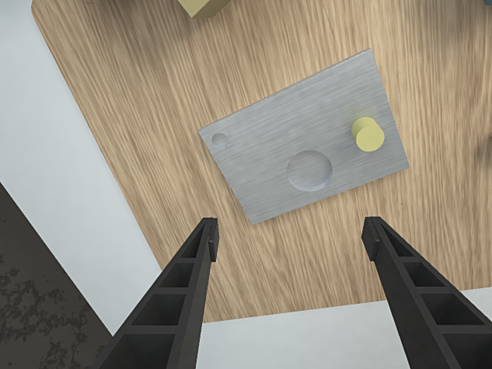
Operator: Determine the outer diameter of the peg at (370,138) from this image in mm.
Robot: 18 millimetres.
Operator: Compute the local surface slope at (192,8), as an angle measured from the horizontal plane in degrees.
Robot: 0 degrees.
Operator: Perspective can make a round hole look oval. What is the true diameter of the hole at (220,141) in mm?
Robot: 13 millimetres.
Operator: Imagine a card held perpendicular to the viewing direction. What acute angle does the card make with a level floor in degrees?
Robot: 28 degrees.
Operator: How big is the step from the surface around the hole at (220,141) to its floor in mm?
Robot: 4 millimetres.
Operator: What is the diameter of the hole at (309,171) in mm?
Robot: 36 millimetres.
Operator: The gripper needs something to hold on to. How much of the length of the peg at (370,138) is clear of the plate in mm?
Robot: 20 millimetres.
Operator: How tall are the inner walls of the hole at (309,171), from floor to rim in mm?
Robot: 6 millimetres.
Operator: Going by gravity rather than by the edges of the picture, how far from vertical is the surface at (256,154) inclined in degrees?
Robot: 90 degrees.
